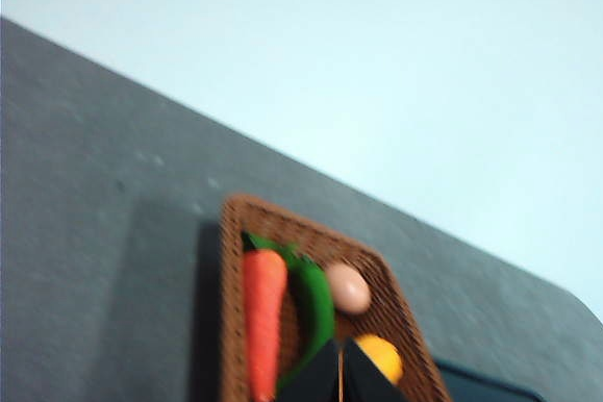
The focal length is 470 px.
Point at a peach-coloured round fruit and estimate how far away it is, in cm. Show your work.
Pixel: (349, 287)
Endpoints: (342, 262), (357, 314)
Apparent size = √((357 - 342)² + (314 - 262)²) = 54 px
True size ≈ 5.6 cm
Distance = focal length × true size / apparent size = 470 × 5.6 / 54 = 48.7 cm
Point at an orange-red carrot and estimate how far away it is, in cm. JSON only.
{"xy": [262, 316], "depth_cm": 36.5}
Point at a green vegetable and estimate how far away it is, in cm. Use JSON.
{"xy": [313, 305], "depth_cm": 41.6}
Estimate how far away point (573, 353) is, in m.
0.850
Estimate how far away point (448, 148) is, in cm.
84.8
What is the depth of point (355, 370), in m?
0.101
